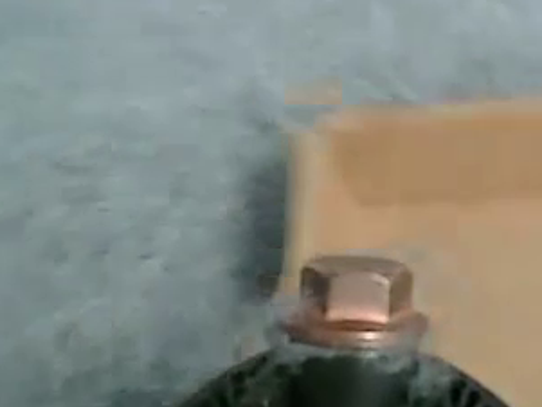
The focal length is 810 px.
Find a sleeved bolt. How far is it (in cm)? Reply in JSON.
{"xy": [359, 301], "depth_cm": 11.4}
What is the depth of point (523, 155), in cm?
24.4
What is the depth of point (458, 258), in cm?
25.3
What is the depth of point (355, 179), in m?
0.254
